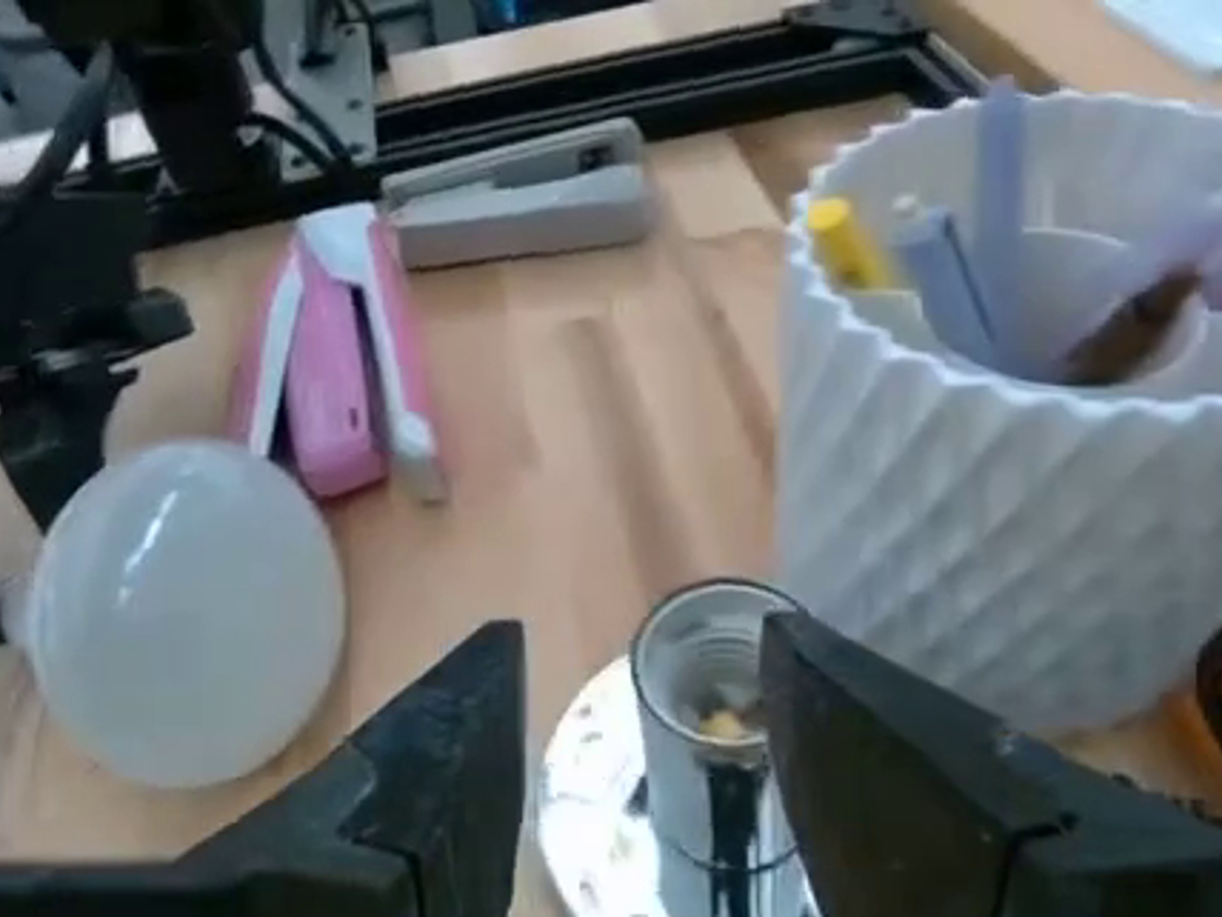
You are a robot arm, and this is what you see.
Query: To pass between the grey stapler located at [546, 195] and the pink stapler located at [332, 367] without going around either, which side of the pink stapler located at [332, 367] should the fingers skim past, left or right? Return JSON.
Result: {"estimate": "right"}
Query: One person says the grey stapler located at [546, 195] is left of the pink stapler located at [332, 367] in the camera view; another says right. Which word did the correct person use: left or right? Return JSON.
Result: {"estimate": "right"}
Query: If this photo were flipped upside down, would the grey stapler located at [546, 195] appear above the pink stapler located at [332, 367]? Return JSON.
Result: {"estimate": "no"}
